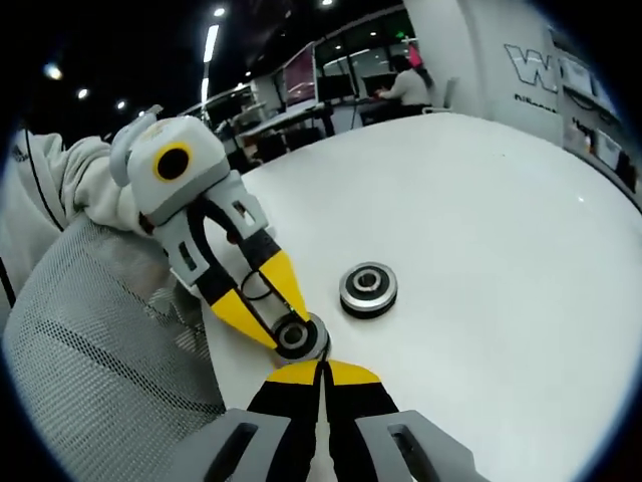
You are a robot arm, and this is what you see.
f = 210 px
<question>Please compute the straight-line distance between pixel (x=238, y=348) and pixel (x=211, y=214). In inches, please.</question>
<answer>about 4.6 inches</answer>
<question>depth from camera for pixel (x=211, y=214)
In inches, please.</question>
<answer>about 6.4 inches</answer>
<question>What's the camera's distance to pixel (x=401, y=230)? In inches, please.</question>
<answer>about 8.2 inches</answer>
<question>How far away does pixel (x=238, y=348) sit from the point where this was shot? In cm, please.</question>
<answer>about 15.4 centimetres</answer>
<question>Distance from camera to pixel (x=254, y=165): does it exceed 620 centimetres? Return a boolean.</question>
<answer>false</answer>
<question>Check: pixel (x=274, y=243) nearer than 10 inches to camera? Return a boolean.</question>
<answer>true</answer>
